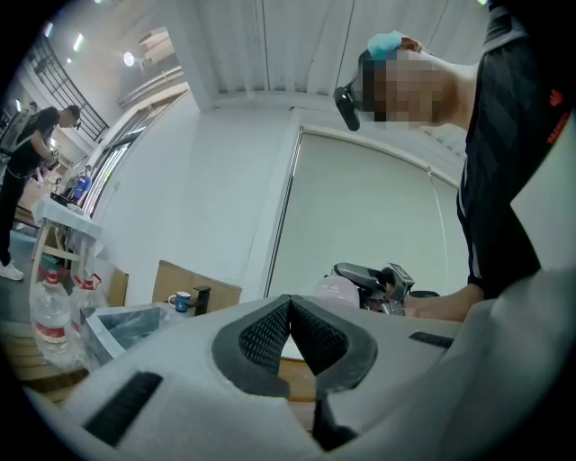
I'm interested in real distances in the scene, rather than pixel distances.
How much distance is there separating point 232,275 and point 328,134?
162.1 centimetres

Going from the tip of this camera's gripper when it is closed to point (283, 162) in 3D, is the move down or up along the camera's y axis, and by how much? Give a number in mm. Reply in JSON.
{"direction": "up", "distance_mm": 538}

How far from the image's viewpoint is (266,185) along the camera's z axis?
2.912 ft

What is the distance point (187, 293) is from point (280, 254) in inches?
24.70

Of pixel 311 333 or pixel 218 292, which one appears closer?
pixel 311 333

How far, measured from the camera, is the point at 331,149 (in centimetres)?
127.9

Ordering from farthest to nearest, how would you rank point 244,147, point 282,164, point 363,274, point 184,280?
point 244,147
point 282,164
point 184,280
point 363,274

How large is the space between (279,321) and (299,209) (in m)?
1.010

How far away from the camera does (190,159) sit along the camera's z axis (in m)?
0.989

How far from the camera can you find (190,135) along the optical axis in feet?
3.636

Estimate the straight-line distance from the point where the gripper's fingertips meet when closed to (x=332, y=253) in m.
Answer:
0.928

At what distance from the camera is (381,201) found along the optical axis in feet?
3.664

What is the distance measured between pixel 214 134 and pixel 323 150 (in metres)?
1.119

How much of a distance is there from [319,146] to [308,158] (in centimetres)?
23.5

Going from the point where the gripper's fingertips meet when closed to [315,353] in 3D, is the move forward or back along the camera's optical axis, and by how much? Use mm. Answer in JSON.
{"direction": "back", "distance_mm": 42}

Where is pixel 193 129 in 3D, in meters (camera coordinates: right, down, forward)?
(-1.061, -1.131, 1.144)

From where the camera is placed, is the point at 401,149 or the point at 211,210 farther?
the point at 401,149

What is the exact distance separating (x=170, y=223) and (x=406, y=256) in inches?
76.58

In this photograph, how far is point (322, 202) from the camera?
1.090 metres

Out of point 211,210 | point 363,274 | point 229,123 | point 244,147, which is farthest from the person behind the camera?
point 229,123

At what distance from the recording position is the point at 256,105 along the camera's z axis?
1218 millimetres

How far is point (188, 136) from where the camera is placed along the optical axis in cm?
110.6

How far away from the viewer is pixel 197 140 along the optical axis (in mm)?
1075

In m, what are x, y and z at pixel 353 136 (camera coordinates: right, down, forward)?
(0.741, -1.050, 1.274)

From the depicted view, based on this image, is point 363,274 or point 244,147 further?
point 244,147

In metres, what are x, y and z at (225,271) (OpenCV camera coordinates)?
(-0.351, 0.240, 0.706)

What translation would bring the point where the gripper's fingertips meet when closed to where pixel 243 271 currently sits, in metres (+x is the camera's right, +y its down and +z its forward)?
(-0.252, 0.181, 0.598)
